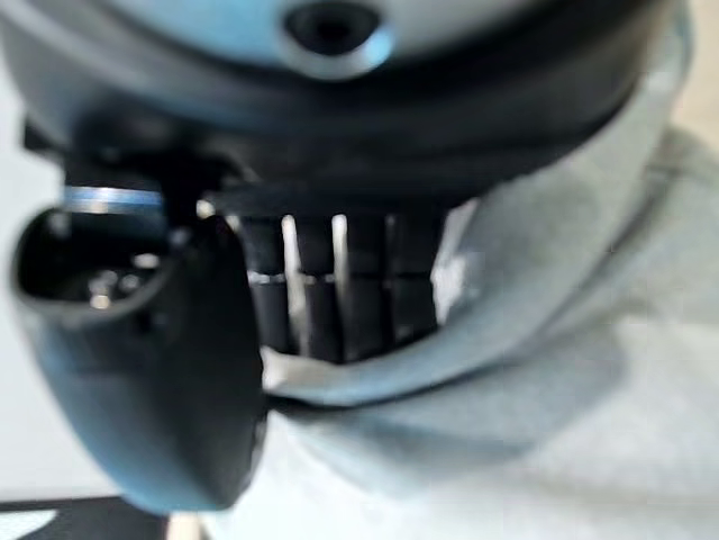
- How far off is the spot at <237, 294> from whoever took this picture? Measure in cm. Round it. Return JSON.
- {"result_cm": 7}
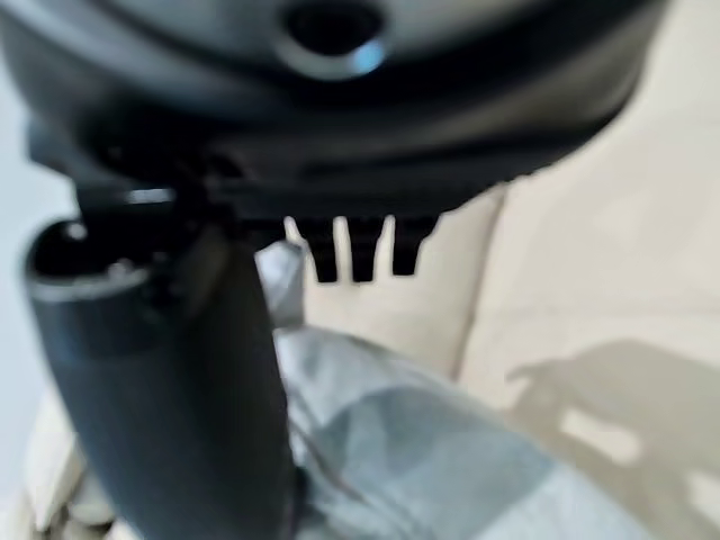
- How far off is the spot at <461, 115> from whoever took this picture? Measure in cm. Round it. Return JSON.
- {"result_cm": 5}
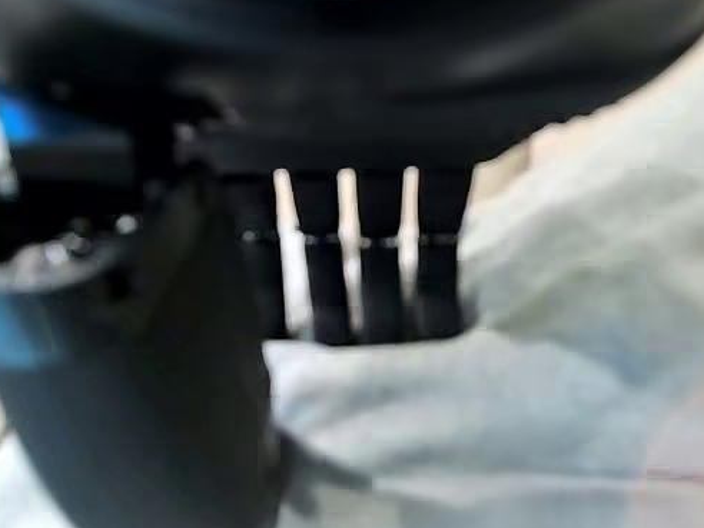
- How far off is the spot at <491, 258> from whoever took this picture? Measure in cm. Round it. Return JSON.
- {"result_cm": 14}
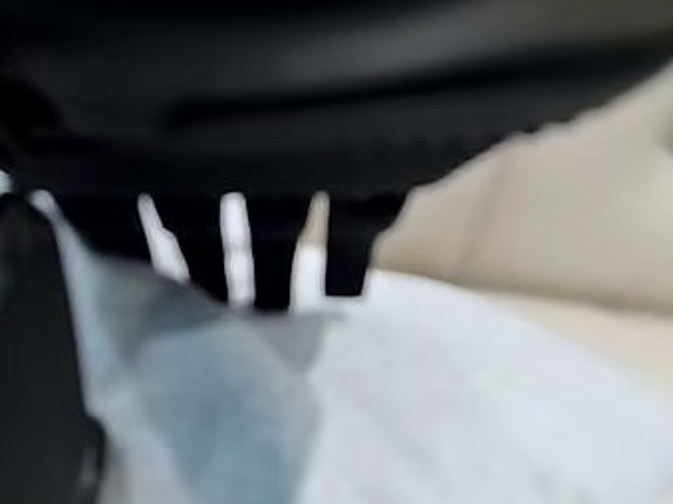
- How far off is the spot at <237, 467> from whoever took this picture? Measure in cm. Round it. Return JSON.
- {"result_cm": 15}
